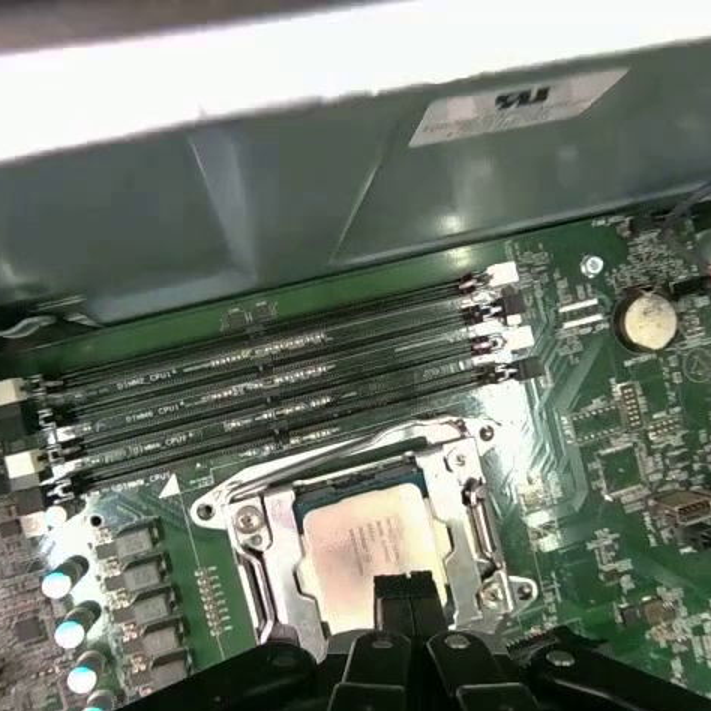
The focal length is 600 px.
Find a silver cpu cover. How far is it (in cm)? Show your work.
Pixel: (402, 506)
Edge pixels: (240, 577), (493, 516)
Apparent size = sqrt((493 - 240)**2 + (577 - 516)**2) = 260 px
Actual size ~ 8.3 cm
Distance from the camera = focal length * actual size / apparent size = 600 * 8.3 / 260 = 19.2 cm
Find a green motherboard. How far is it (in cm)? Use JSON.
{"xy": [620, 435], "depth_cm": 20.9}
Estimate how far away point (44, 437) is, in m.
0.166
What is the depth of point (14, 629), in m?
0.176
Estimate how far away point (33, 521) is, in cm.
17.5
